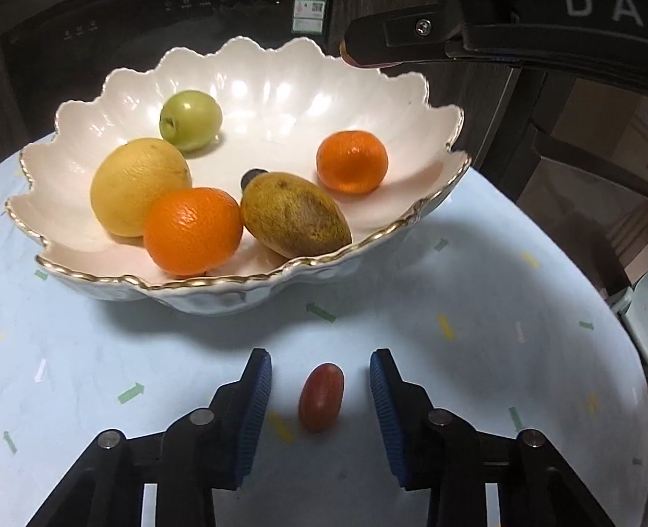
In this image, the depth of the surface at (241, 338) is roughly 15 cm.
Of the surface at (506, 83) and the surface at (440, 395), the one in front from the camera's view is the surface at (440, 395).
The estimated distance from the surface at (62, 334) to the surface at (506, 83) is 65 cm.
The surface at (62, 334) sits 13 cm from the camera.
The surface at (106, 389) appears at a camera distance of 12 cm.
